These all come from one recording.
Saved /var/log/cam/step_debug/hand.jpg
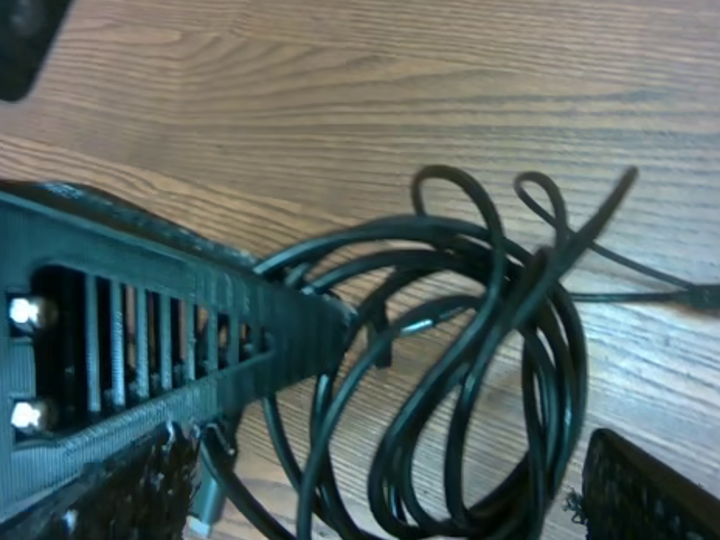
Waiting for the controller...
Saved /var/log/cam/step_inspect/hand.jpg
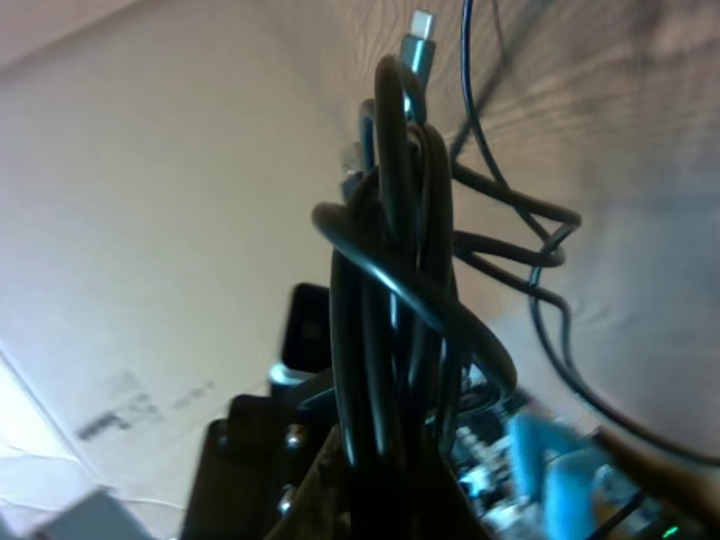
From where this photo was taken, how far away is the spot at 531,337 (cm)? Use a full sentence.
Looking through the camera, the spot at 531,337 is about 56.5 cm away.

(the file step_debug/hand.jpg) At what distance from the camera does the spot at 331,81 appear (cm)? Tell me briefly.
The scene depth at the spot at 331,81 is 36.4 cm.

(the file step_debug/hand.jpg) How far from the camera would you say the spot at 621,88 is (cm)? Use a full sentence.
The spot at 621,88 has a depth from the camera of 28.8 cm.

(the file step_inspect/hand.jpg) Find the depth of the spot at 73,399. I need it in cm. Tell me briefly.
The scene depth at the spot at 73,399 is 87.7 cm.

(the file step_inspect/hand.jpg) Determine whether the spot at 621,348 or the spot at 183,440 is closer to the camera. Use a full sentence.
Checking the spot at 621,348 against the spot at 183,440, the one with less depth is the spot at 621,348.

